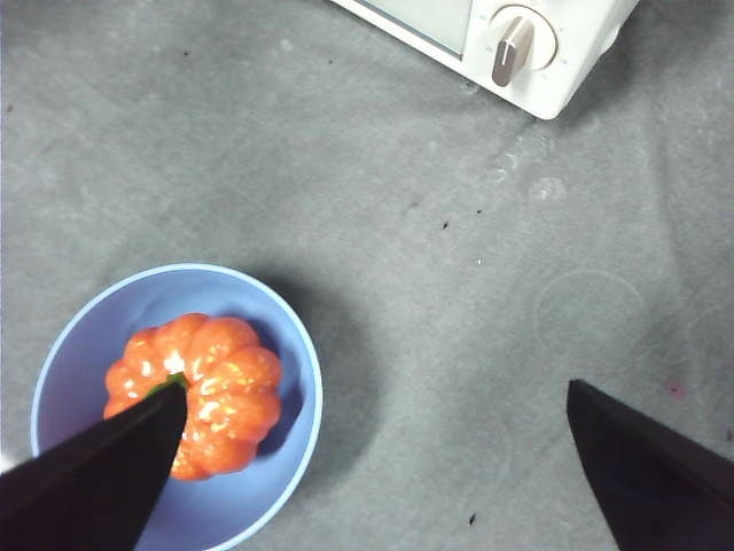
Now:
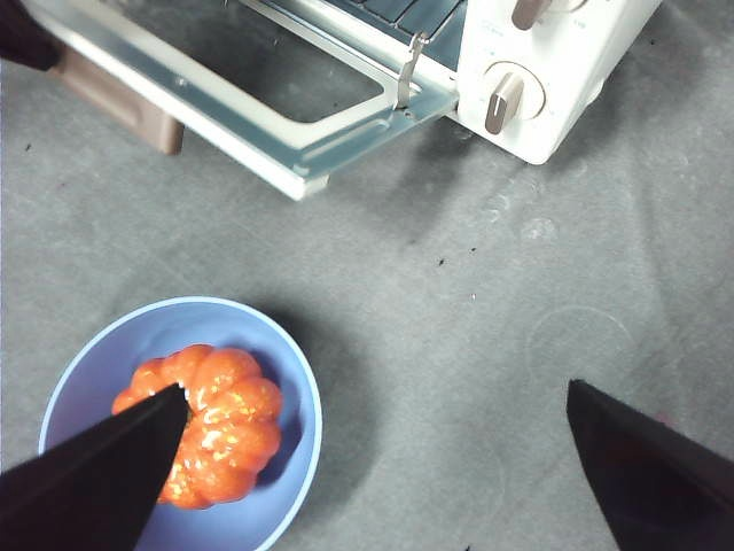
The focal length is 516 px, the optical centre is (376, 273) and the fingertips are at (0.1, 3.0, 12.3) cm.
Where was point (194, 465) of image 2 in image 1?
[191, 437]
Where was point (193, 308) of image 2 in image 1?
[186, 275]
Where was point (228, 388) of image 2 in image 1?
[225, 358]
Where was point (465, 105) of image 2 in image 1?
[470, 55]
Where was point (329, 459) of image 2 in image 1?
[331, 428]
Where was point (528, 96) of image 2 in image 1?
[538, 43]
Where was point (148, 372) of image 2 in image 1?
[141, 342]
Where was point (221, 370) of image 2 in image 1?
[217, 339]
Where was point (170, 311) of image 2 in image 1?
[162, 279]
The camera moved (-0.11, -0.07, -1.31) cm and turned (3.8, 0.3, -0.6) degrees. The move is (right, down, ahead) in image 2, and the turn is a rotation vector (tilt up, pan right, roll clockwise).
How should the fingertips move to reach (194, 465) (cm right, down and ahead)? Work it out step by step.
Same point in image 1: (191, 437)
Lens distortion: small, but the parallax is too slight for a reliable depth
Estimated depth ≈ 24.0 cm
Right of the camera = (x - centre x) · depth / focal length = (194 - 376) · 24.0 / 516 = -8.5 cm
Down from the camera = (y - centre y) · depth / focal length = (465 - 273) · 24.0 / 516 = 8.9 cm
Offset = (right, down, depth) - fingertips = (-8.5, 8.9, 24.0) - (0.1, 3.0, 12.3) = (-8.6, 5.9, 11.7) cm
Between the fingers? no
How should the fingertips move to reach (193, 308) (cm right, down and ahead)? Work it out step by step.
Same point in image 1: (186, 275)
Lens distortion: small
Corrected for the turn = (186, 275) rotated by (-3.8, -0.3, 0.6) degrees = (182, 307)
Disparity in x = 182 - 193 = -11 px
Pixels from centre = 182 - 376 = -194 px
Depth = (focal length · move right - pixels from centre · move ahead) / disparity = (516 · (-0.11) - (-194) · (-1.31)) / (-11) = (-56.76 - 254.14) / (-11) = -310.9 / (-11) = 28.3 cm
Right of the camera = (x - centre x) · depth / focal length = (193 - 376) · 28.3 / 516 = -10.0 cm
Down from the camera = (y - centre y) · depth / focal length = (308 - 273) · 28.3 / 516 = 1.9 cm
Offset = (right, down, depth) - fingertips = (-10.0, 1.9, 28.3) - (0.1, 3.0, 12.3) = (-10.1, -1.1, 16.0) cm
Between the fingers? no
